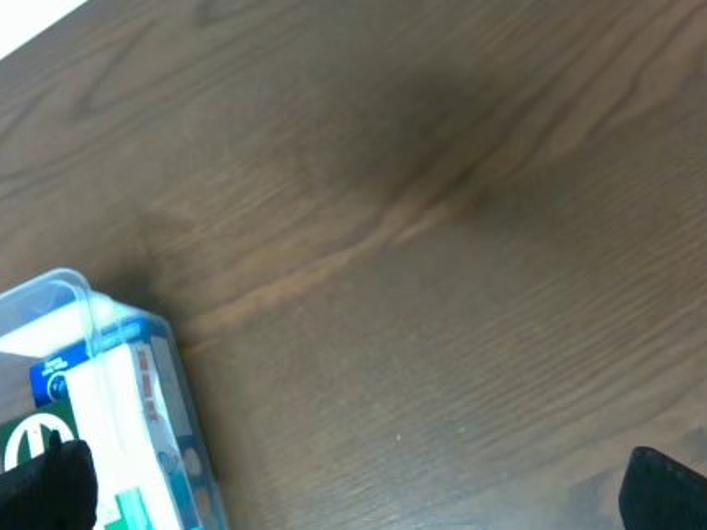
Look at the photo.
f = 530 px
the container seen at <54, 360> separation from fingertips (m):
0.332
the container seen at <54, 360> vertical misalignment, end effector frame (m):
down 0.118
